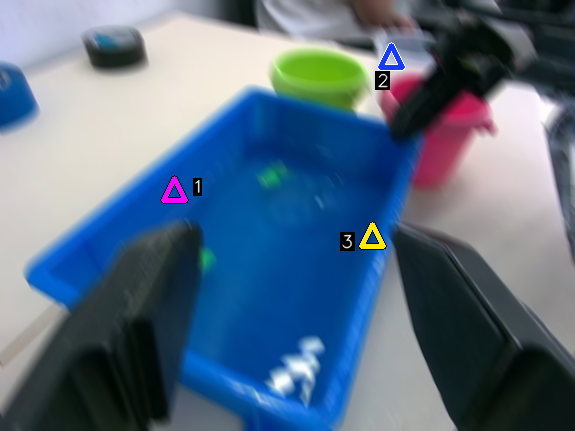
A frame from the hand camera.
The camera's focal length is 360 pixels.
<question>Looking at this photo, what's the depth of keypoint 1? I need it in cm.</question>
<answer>28.3 cm</answer>
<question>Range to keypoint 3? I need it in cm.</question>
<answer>30.4 cm</answer>
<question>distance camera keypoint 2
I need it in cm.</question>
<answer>39.9 cm</answer>
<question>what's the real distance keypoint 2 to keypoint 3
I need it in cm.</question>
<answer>22.9 cm</answer>
